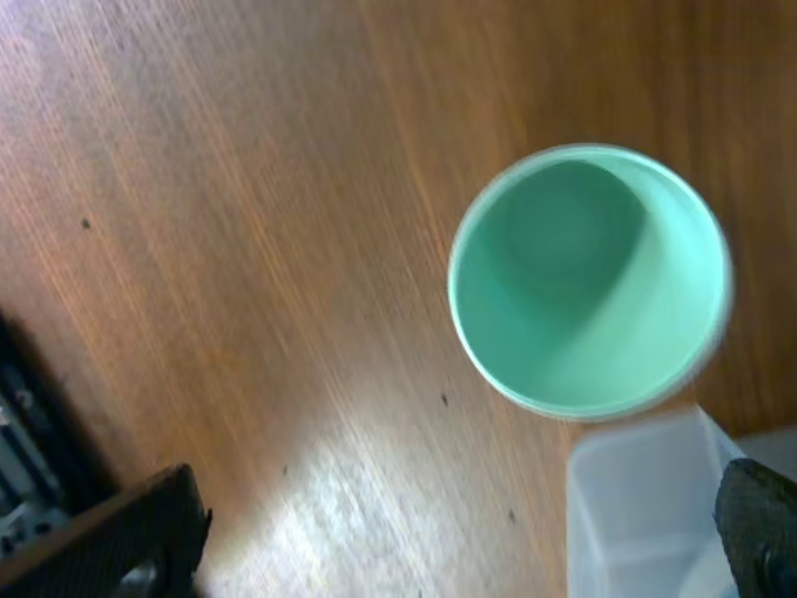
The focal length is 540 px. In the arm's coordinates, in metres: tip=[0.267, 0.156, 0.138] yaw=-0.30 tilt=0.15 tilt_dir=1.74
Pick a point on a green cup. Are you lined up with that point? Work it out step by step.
Green cup: pixel (591, 256)
Spot straight below the gripper: (487, 278)
Offset right in the picture ≈ 0.043 m
Offset up in the picture ≈ 0.009 m
Picture right, in the arm's axes = (cos(yaw), sin(yaw)) = (cos(-0.30), sin(-0.30)) = (0.955, -0.296)
Picture up, in the arm's axes = (-sin(yaw), cos(yaw)) = (0.296, 0.955)
Move = offset right × picture right + offset up × picture up = 0.043 × (0.955, -0.296) + 0.009 × (0.296, 0.955) = (0.044, -0.004) m
Goal = tip + move = (0.267, 0.156) + (0.044, -0.004) = (0.311, 0.152) m
Length of the move = √(0.044² + (-0.004)²) = 0.044 m
Lined up (within 0.02 m)? 0.044 ≥ 0.02, so no
